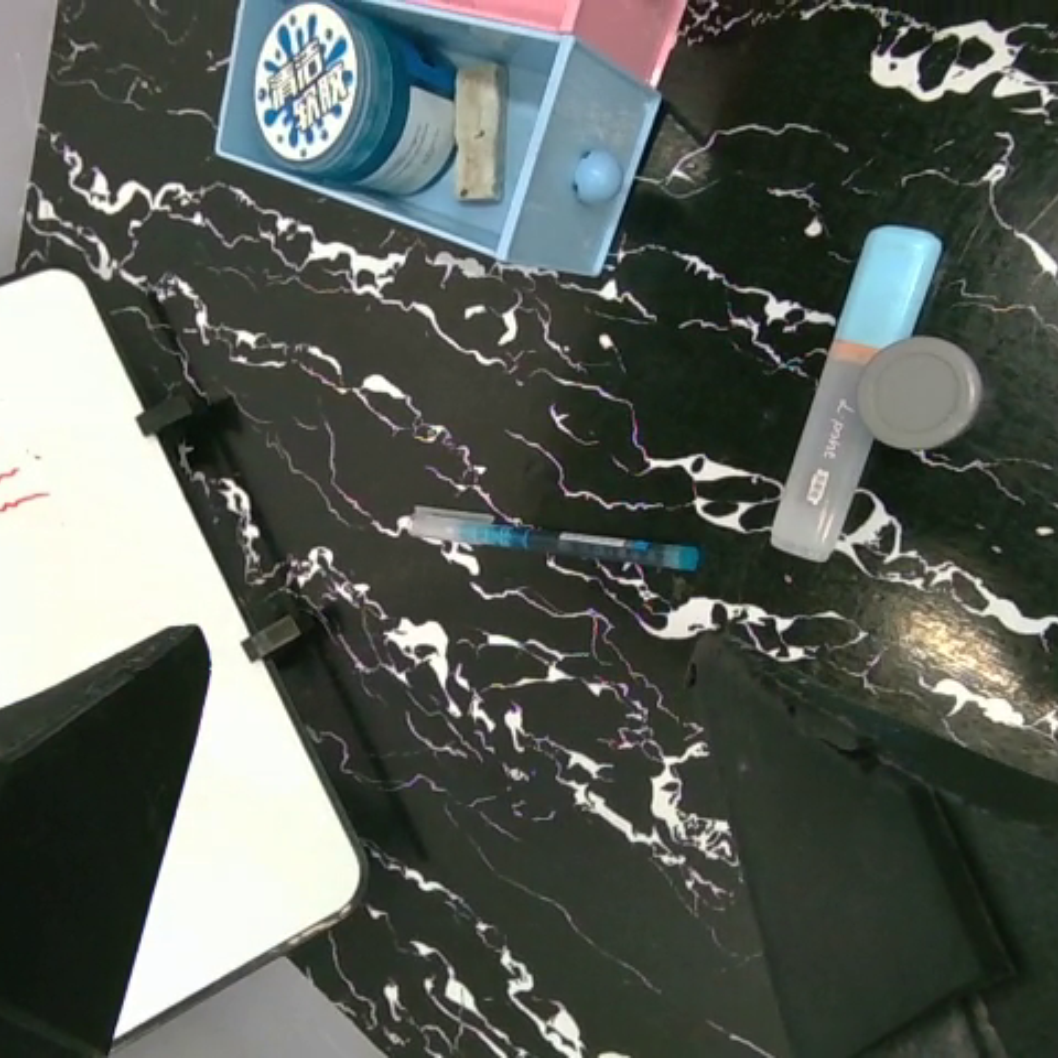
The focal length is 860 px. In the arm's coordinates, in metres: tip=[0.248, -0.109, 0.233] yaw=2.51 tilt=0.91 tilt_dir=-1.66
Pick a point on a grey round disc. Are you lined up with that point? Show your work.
Grey round disc: pixel (922, 386)
Where the gripper would land, going straight down: (766, 536)
Gap right in the image ≈ 0.055 m
Gap up in the image ≈ 0.052 m
Image right, in the arm's axes = (cos(yaw), sin(yaw)) = (cos(2.51), sin(2.51)) = (-0.807, 0.590)
Image up, in the arm's axes = (-sin(yaw), cos(yaw)) = (-0.590, -0.807)
Move = gap right × image right + gap up × image up = 0.055 × (-0.807, 0.590) + 0.052 × (-0.590, -0.807) = (-0.075, -0.010) m
Goal = tip + move = (0.248, -0.109) + (-0.075, -0.010) = (0.173, -0.119) m
Distance to move = √((-0.075)² + (-0.010)²) = 0.076 m
Lined up (within 0.02 m)? 0.076 ≥ 0.02, so no
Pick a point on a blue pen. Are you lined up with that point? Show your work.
Blue pen: pixel (430, 523)
Where the gripper would land, going straight down: (766, 536)
Gap right in the image ≈ -0.159 m
Gap up in the image ≈ -0.006 m
Image right, in the arm's axes = (cos(yaw), sin(yaw)) = (cos(2.51), sin(2.51)) = (-0.807, 0.590)
Image up, in the arm's axes = (-sin(yaw), cos(yaw)) = (-0.590, -0.807)
Move = gap right × image right + gap up × image up = -0.159 × (-0.807, 0.590) + (-0.006) × (-0.590, -0.807) = (0.132, -0.089) m
Goal = tip + move = (0.248, -0.109) + (0.132, -0.089) = (0.380, -0.198) m
Distance to move = √(0.132² + (-0.089)²) = 0.159 m
Lined up (within 0.02 m)? 0.159 ≥ 0.02, so no
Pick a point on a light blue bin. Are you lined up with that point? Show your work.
Light blue bin: pixel (578, 109)
Where the gripper would land, going straight down: (766, 536)
Gap right in the image ≈ -0.058 m
Gap up in the image ≈ 0.151 m
Image right, in the arm's axes = (cos(yaw), sin(yaw)) = (cos(2.51), sin(2.51)) = (-0.807, 0.590)
Image up, in the arm's axes = (-sin(yaw), cos(yaw)) = (-0.590, -0.807)
Move = gap right × image right + gap up × image up = -0.058 × (-0.807, 0.590) + 0.151 × (-0.590, -0.807) = (-0.042, -0.156) m
Goal = tip + move = (0.248, -0.109) + (-0.042, -0.156) = (0.206, -0.265) m
Distance to move = √((-0.042)² + (-0.156)²) = 0.162 m
Lined up (within 0.02 m)? 0.162 ≥ 0.02, so no
